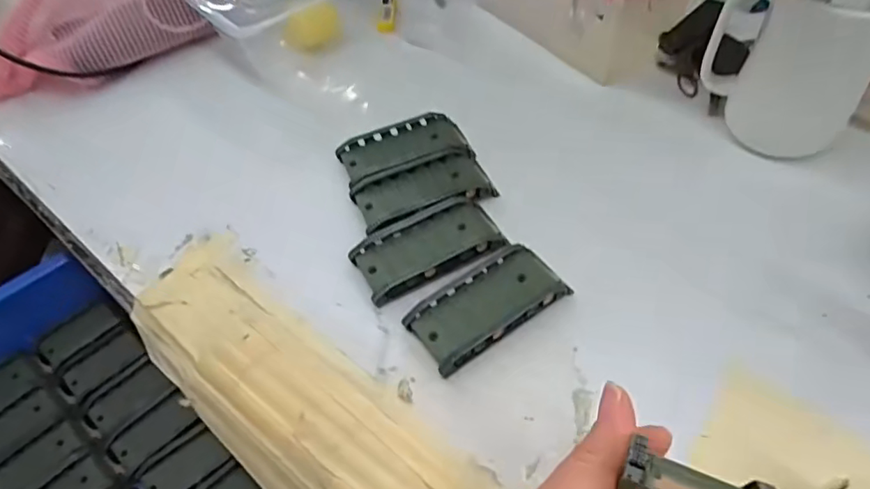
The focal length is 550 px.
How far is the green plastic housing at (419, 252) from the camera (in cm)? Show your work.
Opposite edges: (363, 276), (488, 215)
Actual size ~ 9.1 cm
Apparent size = sqrt((488 - 363)**2 + (276 - 215)**2) = 139 px
Depth = focal length * actual size / apparent size = 550 * 9.1 / 139 = 36.0 cm
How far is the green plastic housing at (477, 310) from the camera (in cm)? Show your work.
Opposite edges: (424, 346), (545, 263)
Actual size ~ 8.9 cm
Apparent size = sqrt((545 - 424)**2 + (346 - 263)**2) = 147 px
Depth = focal length * actual size / apparent size = 550 * 8.9 / 147 = 33.3 cm
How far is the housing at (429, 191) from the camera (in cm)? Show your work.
Opposite edges: (359, 209), (485, 172)
Actual size ~ 9.3 cm
Apparent size = sqrt((485 - 359)**2 + (209 - 172)**2) = 131 px
Depth = focal length * actual size / apparent size = 550 * 9.3 / 131 = 39.0 cm
